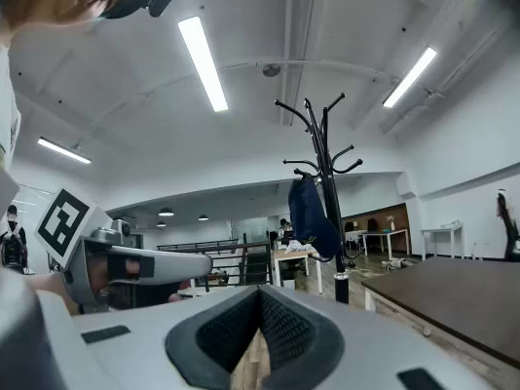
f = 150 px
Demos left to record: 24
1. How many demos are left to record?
24 demos
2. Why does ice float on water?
Ice floats because it is less dense than liquid water.
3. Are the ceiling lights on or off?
on
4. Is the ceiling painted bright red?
No, the ceiling is white.
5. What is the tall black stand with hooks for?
hanging coats and bags
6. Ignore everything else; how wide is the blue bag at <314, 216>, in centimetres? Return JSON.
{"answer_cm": 11.4}
